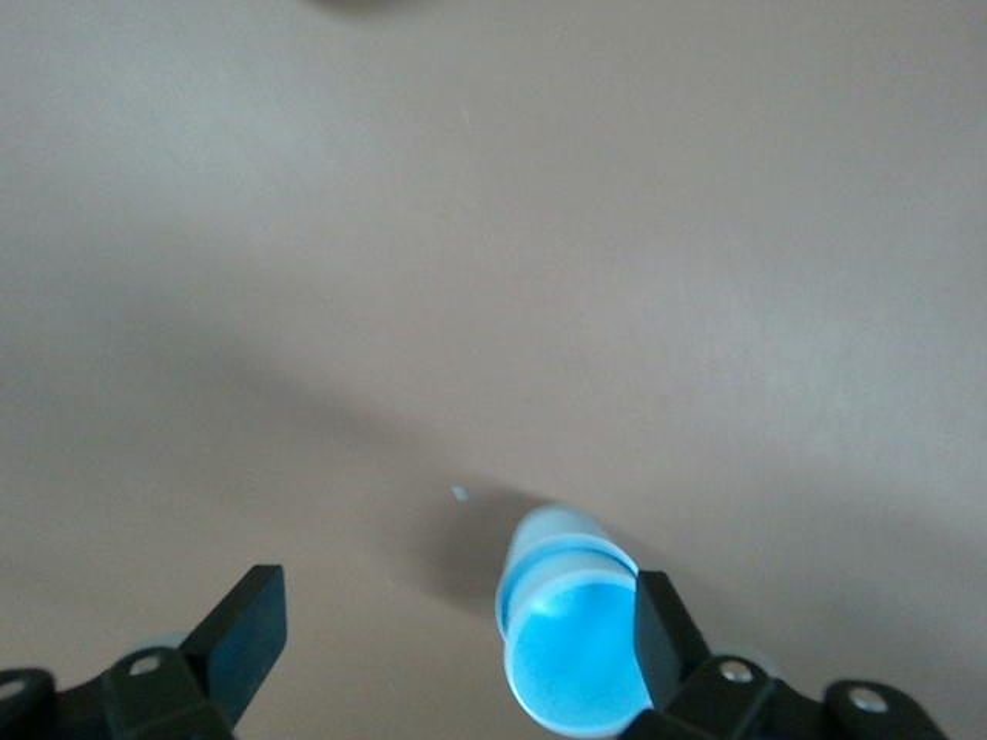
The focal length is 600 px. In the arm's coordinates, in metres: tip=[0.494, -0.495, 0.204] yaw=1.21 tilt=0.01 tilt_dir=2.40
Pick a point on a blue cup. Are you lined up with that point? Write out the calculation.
Blue cup: pixel (566, 585)
Going straight down, the gripper lands at: (480, 451)
Gap right in the picture ≈ 0.039 m
Gap up in the picture ≈ -0.031 m
Picture right, in the arm's axes = (cos(yaw), sin(yaw)) = (cos(1.21), sin(1.21)) = (0.353, 0.936)
Picture up, in the arm's axes = (-sin(yaw), cos(yaw)) = (-0.936, 0.353)
Move = gap right * picture right + gap up * picture up = 0.039 * (0.353, 0.936) + (-0.031) * (-0.936, 0.353) = (0.043, 0.026) m
Goal = tip + move = (0.494, -0.495) + (0.043, 0.026) = (0.537, -0.469) m
Distance to move = sqrt(0.043^2 + 0.026^2) = 0.050 m
Lined up (within 0.02 m)? 0.050 >= 0.02, so no
